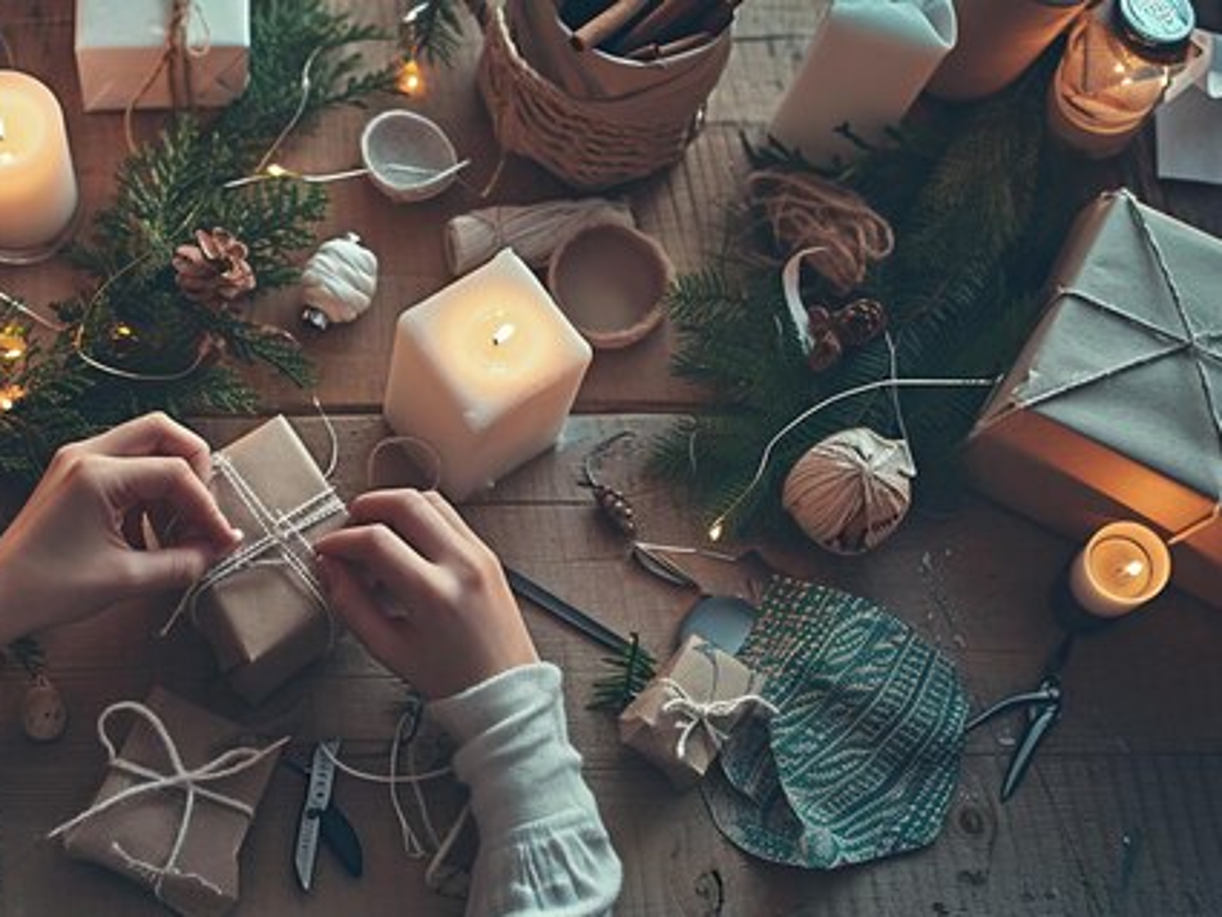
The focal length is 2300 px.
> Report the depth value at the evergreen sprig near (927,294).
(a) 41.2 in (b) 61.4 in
a
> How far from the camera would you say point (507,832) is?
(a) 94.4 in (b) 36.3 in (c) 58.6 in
b
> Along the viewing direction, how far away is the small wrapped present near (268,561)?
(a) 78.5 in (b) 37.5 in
b
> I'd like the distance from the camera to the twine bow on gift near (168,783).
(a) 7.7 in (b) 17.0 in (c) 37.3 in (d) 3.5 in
c
